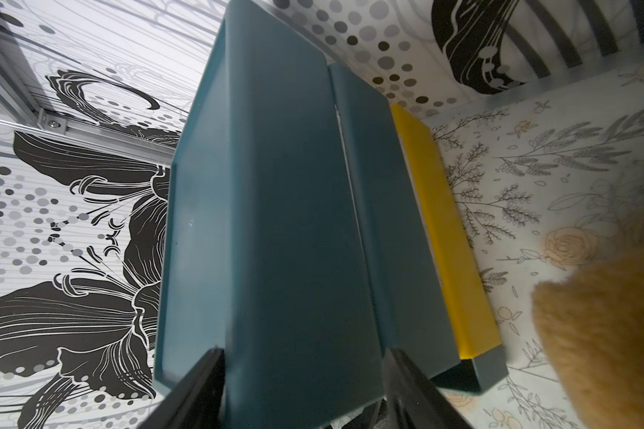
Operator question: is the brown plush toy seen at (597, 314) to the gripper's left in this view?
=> no
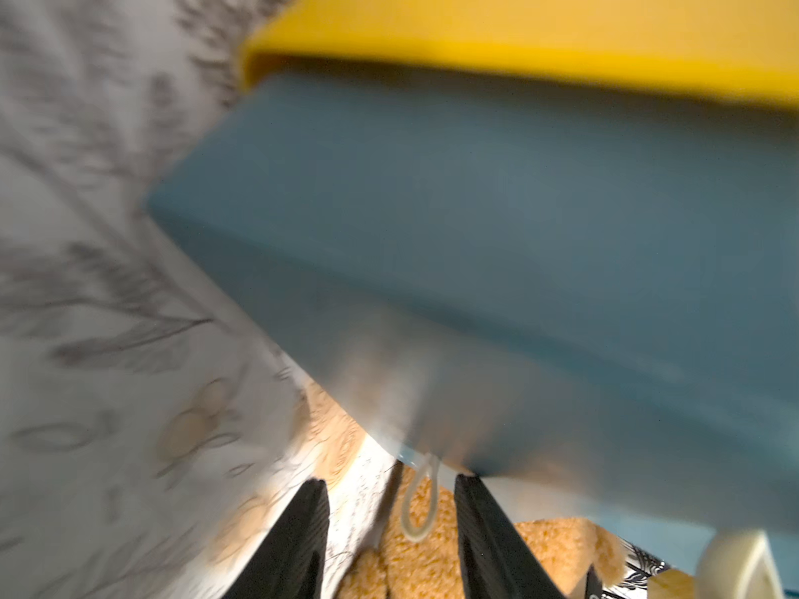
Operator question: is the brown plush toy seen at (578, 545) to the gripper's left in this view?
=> no
